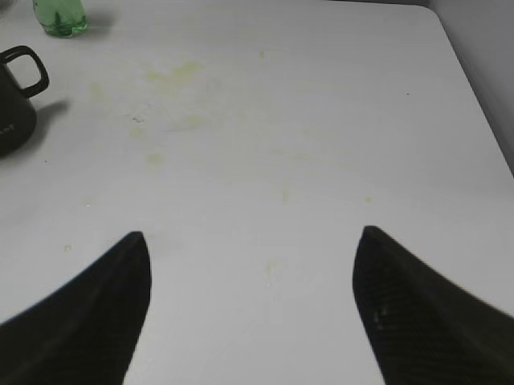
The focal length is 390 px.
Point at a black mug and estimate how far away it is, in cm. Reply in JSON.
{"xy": [17, 108], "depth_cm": 38.8}
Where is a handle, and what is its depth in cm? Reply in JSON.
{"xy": [18, 51], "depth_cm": 38.7}
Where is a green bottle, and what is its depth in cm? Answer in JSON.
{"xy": [61, 18], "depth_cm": 51.7}
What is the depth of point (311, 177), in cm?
40.0
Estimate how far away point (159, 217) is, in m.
0.36
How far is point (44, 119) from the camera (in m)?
0.43
